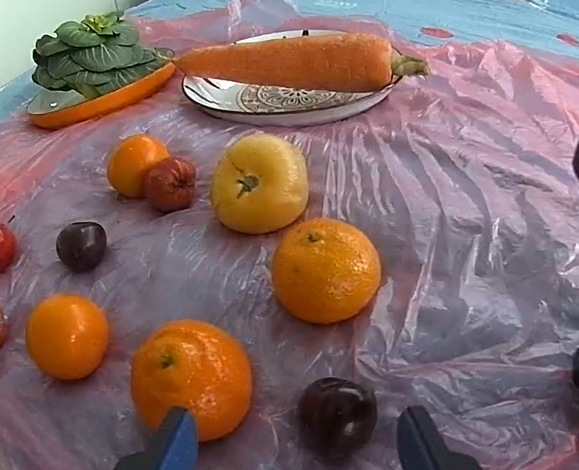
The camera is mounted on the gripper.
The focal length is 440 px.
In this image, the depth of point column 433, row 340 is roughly 0.159 meters.
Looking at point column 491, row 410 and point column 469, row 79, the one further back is point column 469, row 79.
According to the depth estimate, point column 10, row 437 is 0.141 meters from the camera.
